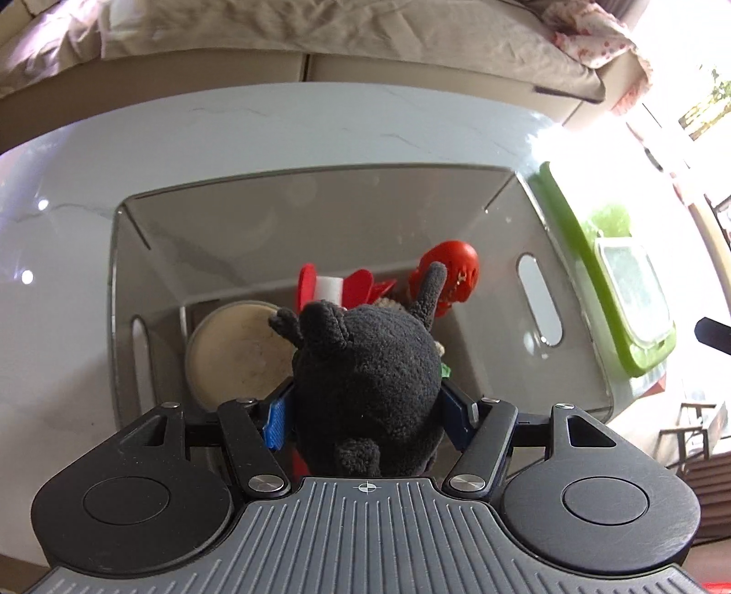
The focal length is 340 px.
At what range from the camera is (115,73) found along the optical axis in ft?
1.74

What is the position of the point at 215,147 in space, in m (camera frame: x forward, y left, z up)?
(0.360, 0.186, 0.191)

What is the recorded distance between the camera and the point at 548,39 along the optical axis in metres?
0.83

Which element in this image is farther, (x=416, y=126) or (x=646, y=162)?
(x=646, y=162)

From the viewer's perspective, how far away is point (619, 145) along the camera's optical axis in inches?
63.23

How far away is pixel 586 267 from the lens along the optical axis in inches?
16.84

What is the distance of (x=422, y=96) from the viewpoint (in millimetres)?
499

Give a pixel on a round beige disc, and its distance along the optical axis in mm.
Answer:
[233, 352], 240 mm

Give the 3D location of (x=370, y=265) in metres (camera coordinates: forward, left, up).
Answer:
(0.337, -0.003, 0.037)

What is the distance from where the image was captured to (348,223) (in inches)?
10.36

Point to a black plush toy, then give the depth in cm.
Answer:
[366, 375], 11.1 cm

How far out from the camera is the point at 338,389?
0.11 metres

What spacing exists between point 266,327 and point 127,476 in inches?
8.00

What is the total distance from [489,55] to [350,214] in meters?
0.96

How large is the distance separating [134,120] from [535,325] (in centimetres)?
60.0

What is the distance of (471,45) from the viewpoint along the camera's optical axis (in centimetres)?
75.8

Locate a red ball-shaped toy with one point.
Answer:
(452,270)

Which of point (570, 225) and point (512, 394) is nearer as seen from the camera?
point (512, 394)

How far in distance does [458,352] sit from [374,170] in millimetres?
204

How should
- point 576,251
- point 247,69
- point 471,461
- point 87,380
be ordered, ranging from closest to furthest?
point 471,461 < point 87,380 < point 576,251 < point 247,69

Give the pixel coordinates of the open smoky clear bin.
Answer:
[320, 201]
